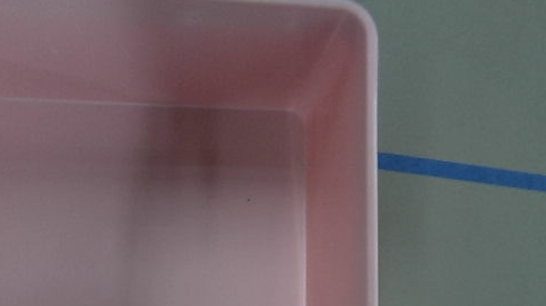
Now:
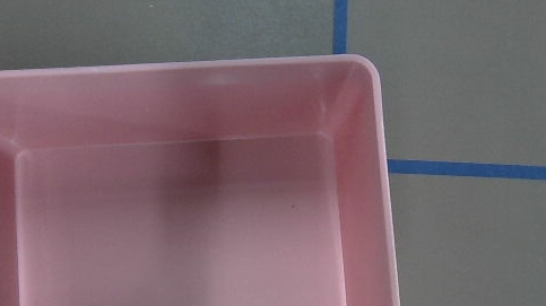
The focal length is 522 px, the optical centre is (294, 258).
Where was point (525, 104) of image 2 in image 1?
[543, 100]
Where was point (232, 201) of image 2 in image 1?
[170, 187]
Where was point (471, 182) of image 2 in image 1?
[472, 190]
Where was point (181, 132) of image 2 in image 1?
[108, 91]
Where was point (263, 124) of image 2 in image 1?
[218, 91]
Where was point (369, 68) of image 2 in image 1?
[363, 21]
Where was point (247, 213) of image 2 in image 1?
[188, 205]
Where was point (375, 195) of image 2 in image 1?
[358, 198]
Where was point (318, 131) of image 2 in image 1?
[288, 108]
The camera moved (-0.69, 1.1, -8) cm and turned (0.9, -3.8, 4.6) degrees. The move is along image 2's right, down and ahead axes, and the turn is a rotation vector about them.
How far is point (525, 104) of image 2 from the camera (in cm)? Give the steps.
In image 1: (543, 100)
Lens distortion: small
Corrected for the turn = (543, 100) rotated by (-0.9, 3.8, -4.6) degrees = (572, 82)
Disparity in x = 572 − 525 = 47 px
Pixels from centre = 572 − 294 = 278 px
Depth = (focal length × move right − pixels from centre × move ahead) / disparity = (522 × (-0.69) − 278 × (-8)) / 47 = (-360.18 − (-2224)) / 47 = 1863.82 / 47 = 39.7 cm
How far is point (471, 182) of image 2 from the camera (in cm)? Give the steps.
In image 1: (472, 190)
Lens distortion: small
Corrected for the turn = (472, 190) rotated by (-0.9, 3.8, -4.6) degrees = (505, 181)
Disparity in x = 505 − 471 = 34 px
Pixels from centre = 505 − 294 = 211 px
Depth = (focal length × move right − pixels from centre × move ahead) / disparity = (522 × (-0.69) − 211 × (-8)) / 34 = (-360.18 − (-1688)) / 34 = 1327.82 / 34 = 39.1 cm
